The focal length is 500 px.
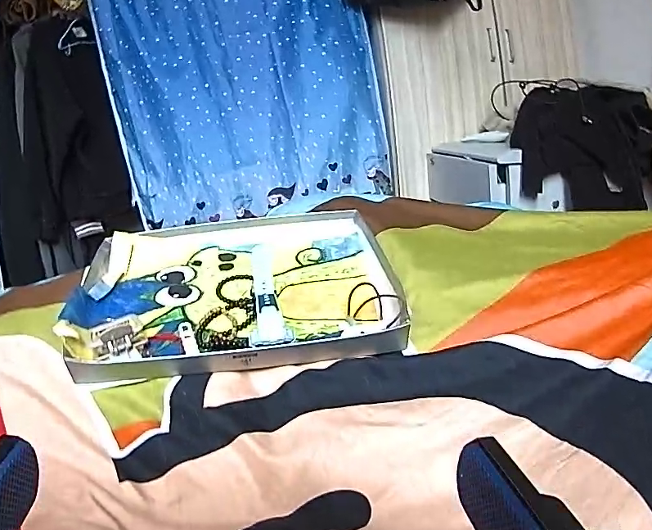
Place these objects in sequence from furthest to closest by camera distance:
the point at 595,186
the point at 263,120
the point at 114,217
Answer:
the point at 114,217 → the point at 263,120 → the point at 595,186

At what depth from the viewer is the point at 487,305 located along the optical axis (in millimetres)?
501

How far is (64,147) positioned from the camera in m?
1.132

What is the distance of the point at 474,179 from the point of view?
1056 millimetres

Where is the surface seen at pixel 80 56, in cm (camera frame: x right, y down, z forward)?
(-62.8, -56.7, 113.9)

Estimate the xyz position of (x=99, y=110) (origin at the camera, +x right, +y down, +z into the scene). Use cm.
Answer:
(-57.2, -40.9, 116.7)

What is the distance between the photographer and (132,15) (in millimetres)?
1080

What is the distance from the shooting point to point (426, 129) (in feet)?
4.378

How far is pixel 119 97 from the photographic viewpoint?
1.115 metres

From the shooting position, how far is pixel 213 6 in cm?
113.3

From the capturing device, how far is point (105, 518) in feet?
1.075

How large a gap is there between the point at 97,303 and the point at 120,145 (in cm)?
79.1

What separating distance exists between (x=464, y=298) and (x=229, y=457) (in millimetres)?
288

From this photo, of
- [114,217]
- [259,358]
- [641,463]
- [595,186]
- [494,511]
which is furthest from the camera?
[114,217]

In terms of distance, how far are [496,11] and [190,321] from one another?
1.270m

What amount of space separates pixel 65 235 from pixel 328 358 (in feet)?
3.470

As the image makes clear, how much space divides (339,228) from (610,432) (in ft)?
1.515

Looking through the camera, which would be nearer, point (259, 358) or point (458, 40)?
point (259, 358)

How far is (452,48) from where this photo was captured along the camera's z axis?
1283 millimetres

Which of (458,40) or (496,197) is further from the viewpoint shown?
(458,40)

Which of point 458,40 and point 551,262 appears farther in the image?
point 458,40

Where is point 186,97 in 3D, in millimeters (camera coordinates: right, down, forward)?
(-338, -423, 1178)

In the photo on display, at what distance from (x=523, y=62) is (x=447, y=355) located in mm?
1212
